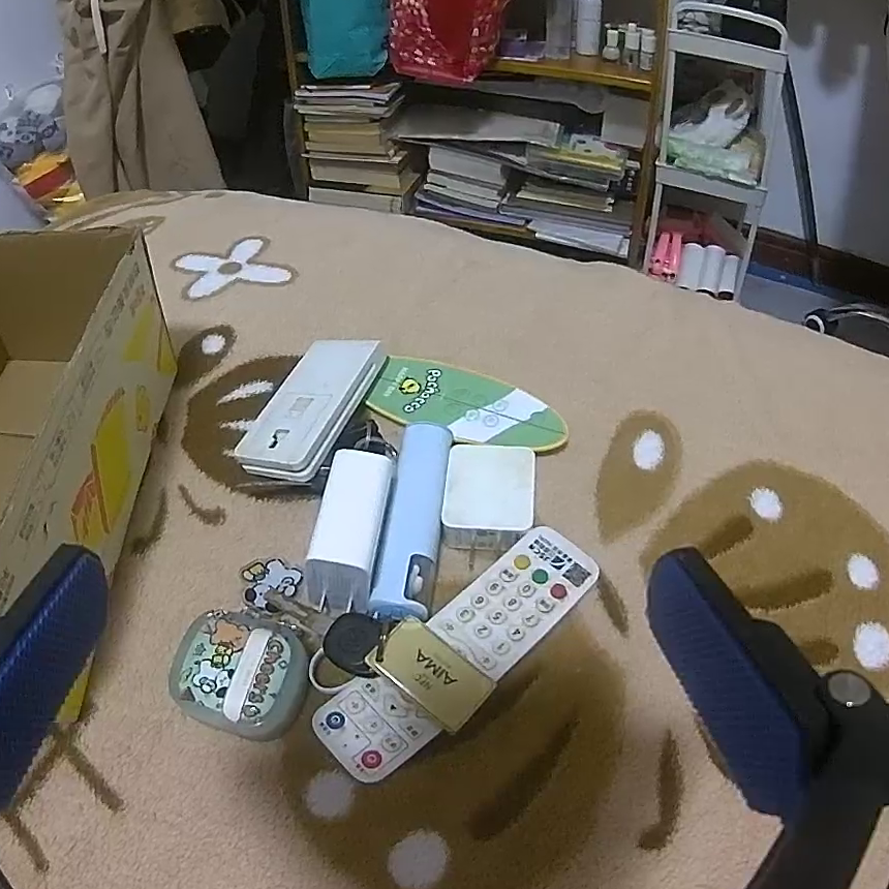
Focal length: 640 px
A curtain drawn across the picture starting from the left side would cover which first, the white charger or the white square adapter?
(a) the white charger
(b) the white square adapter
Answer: (a) the white charger
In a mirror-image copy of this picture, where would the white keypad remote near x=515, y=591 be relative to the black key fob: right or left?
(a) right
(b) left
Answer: (b) left
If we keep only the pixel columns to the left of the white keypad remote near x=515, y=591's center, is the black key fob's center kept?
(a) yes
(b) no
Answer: (a) yes
